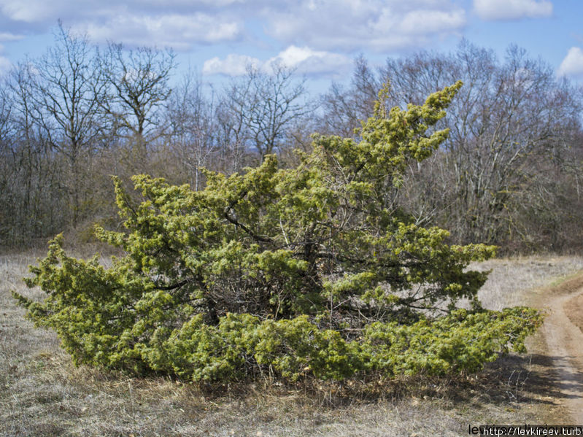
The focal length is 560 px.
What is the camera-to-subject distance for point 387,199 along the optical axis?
10061 mm

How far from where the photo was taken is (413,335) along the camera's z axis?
6.75m

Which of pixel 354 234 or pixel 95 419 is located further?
pixel 354 234

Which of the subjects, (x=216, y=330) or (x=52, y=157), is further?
(x=52, y=157)

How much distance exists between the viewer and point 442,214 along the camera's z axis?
94.7 feet

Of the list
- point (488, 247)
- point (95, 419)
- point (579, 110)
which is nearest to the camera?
point (95, 419)

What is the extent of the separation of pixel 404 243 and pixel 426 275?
2.03 ft

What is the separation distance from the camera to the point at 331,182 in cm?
809

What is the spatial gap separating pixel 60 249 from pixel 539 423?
6.42 metres

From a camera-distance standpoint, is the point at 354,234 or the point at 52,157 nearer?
the point at 354,234

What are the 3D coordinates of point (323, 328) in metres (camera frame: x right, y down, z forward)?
(0.42, 1.45, 7.34)

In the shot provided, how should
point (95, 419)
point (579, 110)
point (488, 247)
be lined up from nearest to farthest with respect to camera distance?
point (95, 419) → point (488, 247) → point (579, 110)

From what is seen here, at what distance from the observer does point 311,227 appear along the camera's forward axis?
26.6ft

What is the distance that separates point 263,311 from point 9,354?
14.1 feet

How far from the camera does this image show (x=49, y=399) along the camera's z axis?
22.8 feet

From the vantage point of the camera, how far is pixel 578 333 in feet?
35.7

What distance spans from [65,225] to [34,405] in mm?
23306

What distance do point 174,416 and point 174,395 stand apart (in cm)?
63

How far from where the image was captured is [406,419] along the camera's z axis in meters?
6.35

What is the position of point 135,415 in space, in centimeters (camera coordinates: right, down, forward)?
(-181, 229, 648)

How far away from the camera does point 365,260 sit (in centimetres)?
792

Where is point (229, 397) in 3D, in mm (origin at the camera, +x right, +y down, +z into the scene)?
(-784, 2259, 7064)

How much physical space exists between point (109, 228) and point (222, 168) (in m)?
6.20
